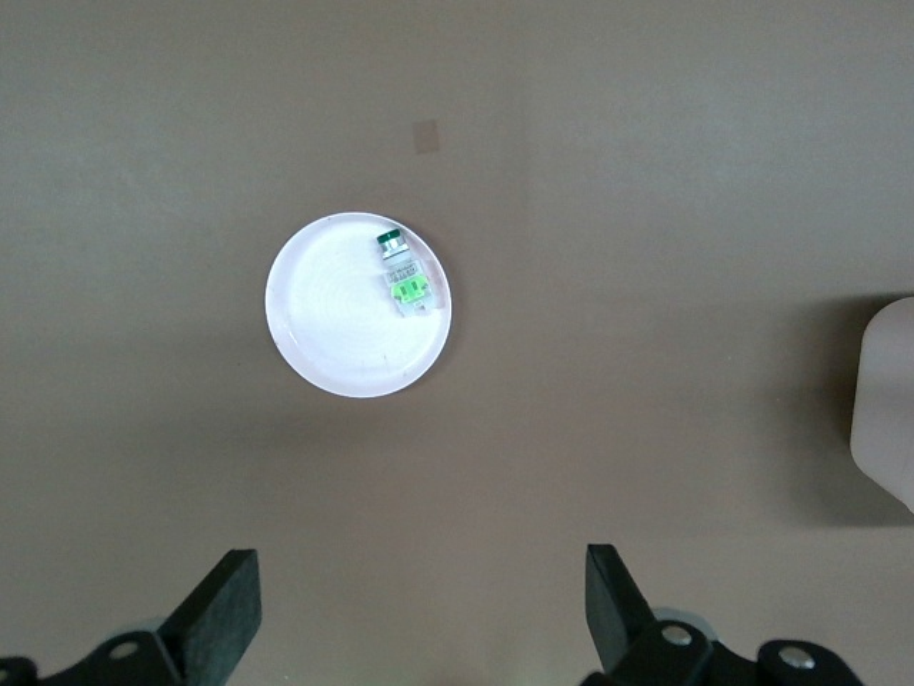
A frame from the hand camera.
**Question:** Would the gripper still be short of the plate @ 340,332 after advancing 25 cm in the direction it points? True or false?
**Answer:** true

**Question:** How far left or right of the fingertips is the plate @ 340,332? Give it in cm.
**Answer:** left: 11.4

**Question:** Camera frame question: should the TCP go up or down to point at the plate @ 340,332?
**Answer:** up

